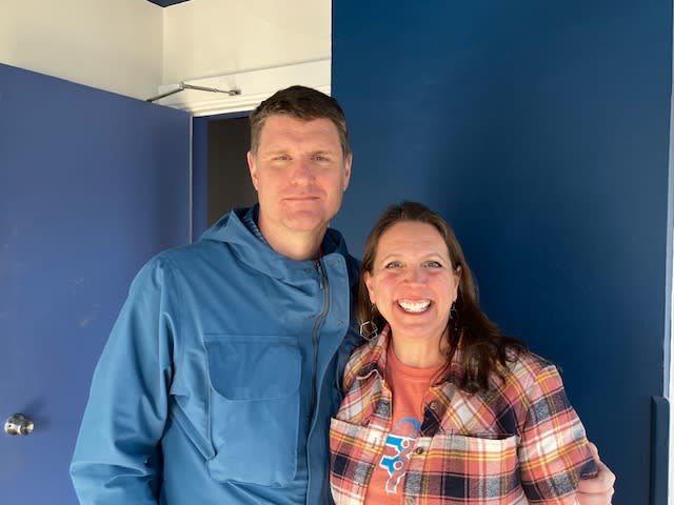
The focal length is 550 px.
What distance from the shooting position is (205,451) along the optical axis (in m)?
1.07

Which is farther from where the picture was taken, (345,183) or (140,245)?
(140,245)

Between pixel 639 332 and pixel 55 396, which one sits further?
pixel 55 396

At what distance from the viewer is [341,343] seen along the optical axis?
4.10 feet

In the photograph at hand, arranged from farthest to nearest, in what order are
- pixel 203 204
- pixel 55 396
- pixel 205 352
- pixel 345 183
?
pixel 203 204 → pixel 55 396 → pixel 345 183 → pixel 205 352

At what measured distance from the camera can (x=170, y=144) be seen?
94.0 inches

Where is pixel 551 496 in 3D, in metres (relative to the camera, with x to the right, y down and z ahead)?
(0.41, 0.46, 1.04)

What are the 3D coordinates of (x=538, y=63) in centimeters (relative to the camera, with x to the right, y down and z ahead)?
(50, -47, 135)

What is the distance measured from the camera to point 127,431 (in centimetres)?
105

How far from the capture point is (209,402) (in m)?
1.07

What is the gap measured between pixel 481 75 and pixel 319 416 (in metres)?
0.95

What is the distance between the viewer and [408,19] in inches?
60.2

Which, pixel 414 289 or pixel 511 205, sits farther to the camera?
pixel 511 205

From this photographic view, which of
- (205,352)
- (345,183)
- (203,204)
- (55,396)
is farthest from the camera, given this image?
(203,204)

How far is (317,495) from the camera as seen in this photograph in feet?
3.64

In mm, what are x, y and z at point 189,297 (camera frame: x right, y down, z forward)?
(-297, 90, 1100)

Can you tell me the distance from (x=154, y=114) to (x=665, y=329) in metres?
2.01

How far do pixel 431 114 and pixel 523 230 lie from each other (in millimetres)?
410

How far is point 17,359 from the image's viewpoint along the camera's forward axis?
1856 millimetres

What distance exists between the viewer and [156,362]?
1.07 metres

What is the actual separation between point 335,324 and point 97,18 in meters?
1.79

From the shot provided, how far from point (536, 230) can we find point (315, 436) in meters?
0.73

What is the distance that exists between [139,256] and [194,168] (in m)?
0.52
